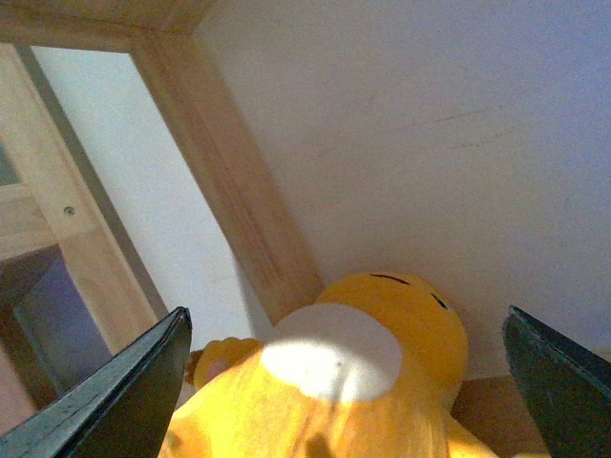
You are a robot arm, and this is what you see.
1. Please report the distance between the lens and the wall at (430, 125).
Approx. 10.1 inches
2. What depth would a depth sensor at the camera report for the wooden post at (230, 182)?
Approx. 13.5 inches
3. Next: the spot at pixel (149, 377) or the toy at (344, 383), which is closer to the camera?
The spot at pixel (149, 377)
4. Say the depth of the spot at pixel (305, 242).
Approx. 14.1 inches
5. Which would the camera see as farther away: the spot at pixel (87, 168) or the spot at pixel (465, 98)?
The spot at pixel (87, 168)
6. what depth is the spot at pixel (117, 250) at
Approx. 22.0 inches
